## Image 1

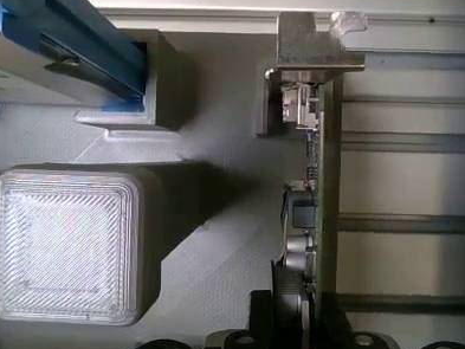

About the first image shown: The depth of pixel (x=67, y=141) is 22.5cm.
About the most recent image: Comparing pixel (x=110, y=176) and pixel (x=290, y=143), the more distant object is pixel (x=290, y=143).
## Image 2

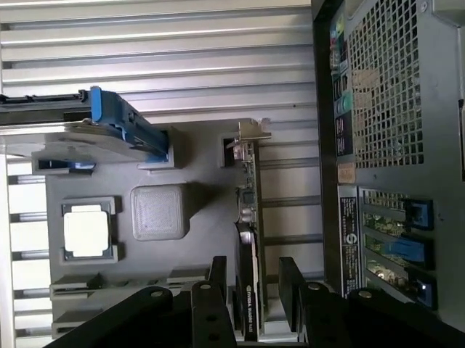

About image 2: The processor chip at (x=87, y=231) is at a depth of 26.9cm.
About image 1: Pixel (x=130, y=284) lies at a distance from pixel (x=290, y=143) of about 14.5cm.
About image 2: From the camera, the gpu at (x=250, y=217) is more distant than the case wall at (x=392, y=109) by 4.1cm.
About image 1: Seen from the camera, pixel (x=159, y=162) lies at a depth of 22.2cm.
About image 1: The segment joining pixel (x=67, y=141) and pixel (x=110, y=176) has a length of 15.4cm.
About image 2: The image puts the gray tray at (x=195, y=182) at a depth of 28.6cm.
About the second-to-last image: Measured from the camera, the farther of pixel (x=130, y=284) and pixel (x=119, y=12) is pixel (x=119, y=12).
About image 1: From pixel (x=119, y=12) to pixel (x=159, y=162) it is 7.8cm.
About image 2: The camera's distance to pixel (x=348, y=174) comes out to 25.0cm.
